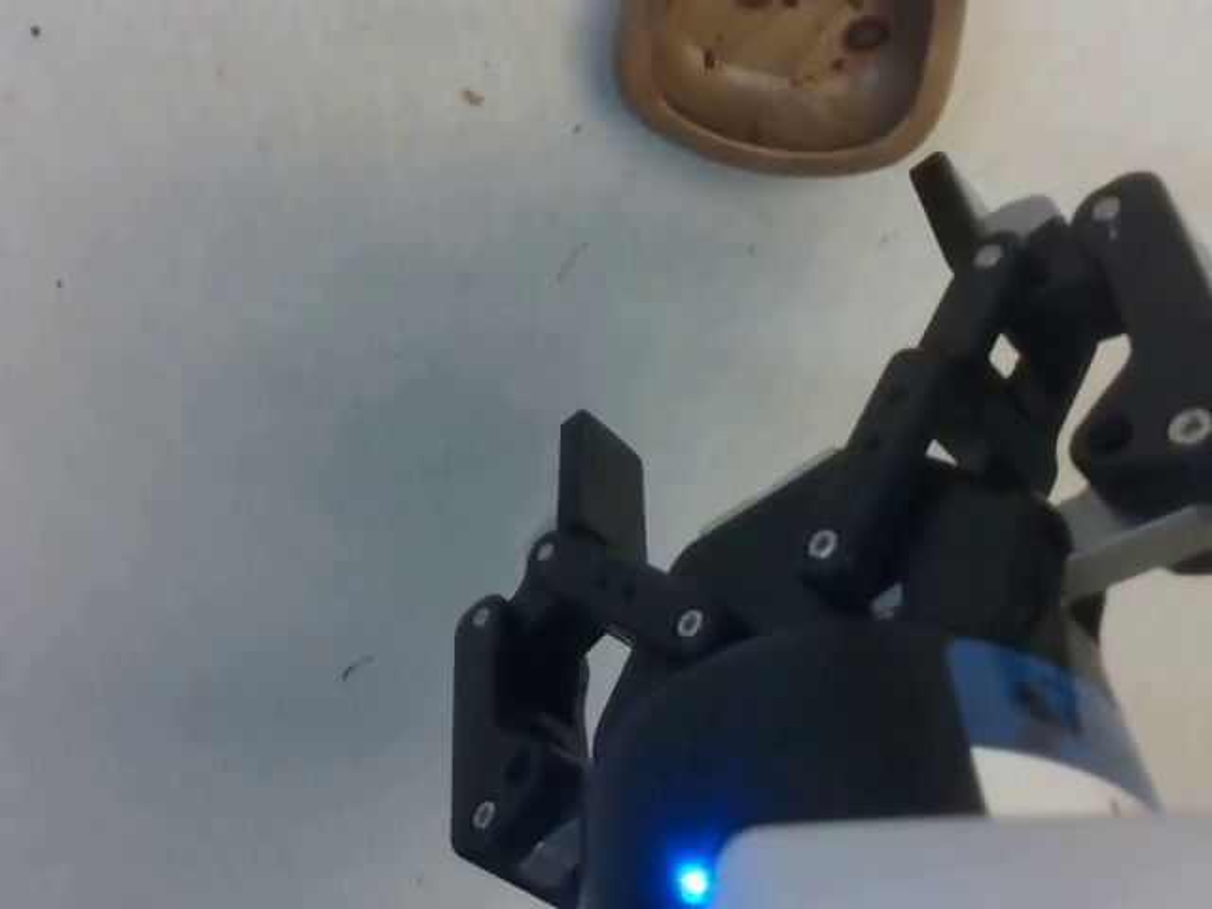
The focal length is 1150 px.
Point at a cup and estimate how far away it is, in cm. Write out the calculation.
Pixel: (792, 78)
Edges: (620, 87), (949, 87)
Span in pixels = 949 - 620 = 329 px
Actual span ≈ 7.5 cm
Depth = focal length · actual span / span in pixels = 1150 · 7.5 / 329 = 26.2 cm
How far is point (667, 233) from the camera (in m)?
0.30
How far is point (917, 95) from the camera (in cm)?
26.4
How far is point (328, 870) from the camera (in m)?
0.48
